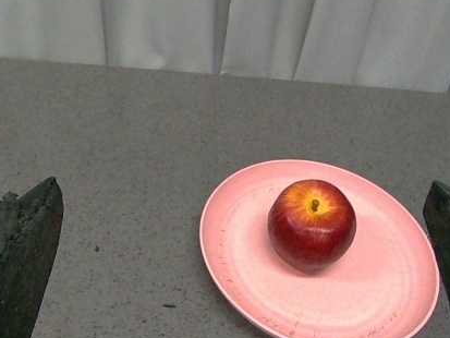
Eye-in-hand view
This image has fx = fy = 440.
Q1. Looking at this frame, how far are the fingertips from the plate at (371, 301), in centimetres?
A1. 35 centimetres

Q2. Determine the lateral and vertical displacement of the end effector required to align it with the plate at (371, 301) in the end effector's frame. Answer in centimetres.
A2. 14 centimetres to the right; 27 centimetres down

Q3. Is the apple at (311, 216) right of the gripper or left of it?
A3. Right

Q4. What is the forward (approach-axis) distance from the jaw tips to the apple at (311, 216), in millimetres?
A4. 209 millimetres

